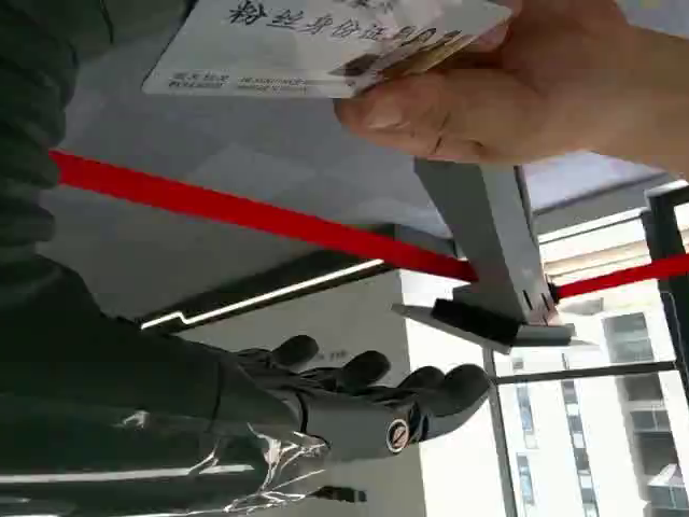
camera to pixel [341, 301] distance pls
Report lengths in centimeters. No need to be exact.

Roughly 331cm.

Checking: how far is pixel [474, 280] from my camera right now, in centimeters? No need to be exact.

Roughly 110cm.

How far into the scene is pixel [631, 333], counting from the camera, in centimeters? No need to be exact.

Roughly 295cm.

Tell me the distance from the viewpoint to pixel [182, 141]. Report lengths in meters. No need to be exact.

Roughly 2.07m.

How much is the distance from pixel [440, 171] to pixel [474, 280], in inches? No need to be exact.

Roughly 12in.

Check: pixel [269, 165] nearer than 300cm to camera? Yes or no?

Yes.

